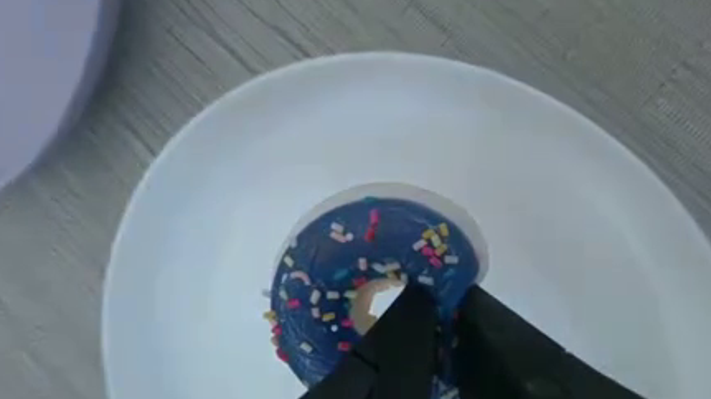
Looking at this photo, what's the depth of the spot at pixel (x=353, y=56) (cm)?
15.0 cm
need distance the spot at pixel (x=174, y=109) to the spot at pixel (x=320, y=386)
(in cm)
14.9 cm
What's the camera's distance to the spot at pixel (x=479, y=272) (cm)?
9.9 cm
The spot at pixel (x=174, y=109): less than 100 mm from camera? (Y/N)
N
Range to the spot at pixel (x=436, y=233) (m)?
0.099 m
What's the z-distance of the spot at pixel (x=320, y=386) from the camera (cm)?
6.4 cm
